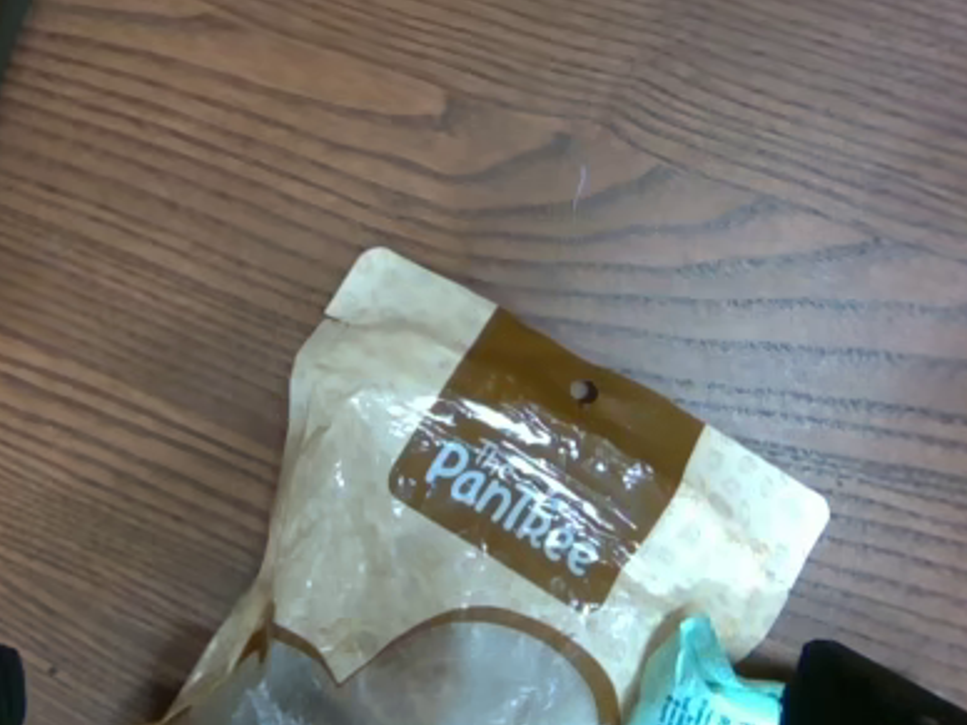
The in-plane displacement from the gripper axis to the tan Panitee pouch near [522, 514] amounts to 3.6 cm right and 5.7 cm down.
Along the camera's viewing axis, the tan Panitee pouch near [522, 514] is 22.3 cm out.
